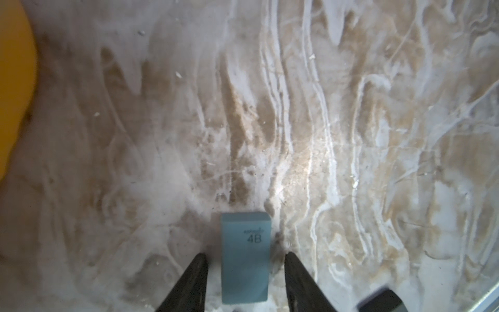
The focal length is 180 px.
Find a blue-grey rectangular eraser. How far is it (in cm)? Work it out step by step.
Location: (247, 228)
Endpoints: (222, 258), (269, 258)
Apparent size = 269 − 222 = 47 px
Physical size ≈ 2.4 cm
Distance = focal length × physical size / apparent size = 180 × 2.4 / 47 = 9.2 cm
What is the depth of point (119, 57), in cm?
7.5
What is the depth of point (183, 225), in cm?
9.2
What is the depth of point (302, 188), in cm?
9.4
